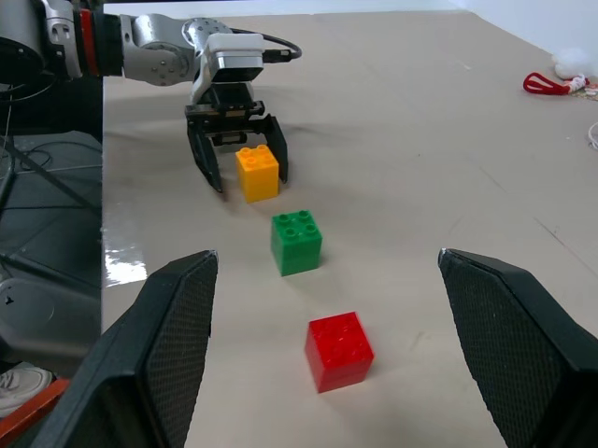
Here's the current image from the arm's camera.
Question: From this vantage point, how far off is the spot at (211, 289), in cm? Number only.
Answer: 10.0

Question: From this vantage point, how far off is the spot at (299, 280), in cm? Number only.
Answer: 27.6

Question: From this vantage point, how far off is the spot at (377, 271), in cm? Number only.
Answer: 28.6

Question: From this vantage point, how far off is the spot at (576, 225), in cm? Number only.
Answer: 33.9

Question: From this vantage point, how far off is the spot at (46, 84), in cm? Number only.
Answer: 32.7

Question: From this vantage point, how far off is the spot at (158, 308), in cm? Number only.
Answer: 6.8

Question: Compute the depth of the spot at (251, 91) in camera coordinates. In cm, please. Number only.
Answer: 34.3

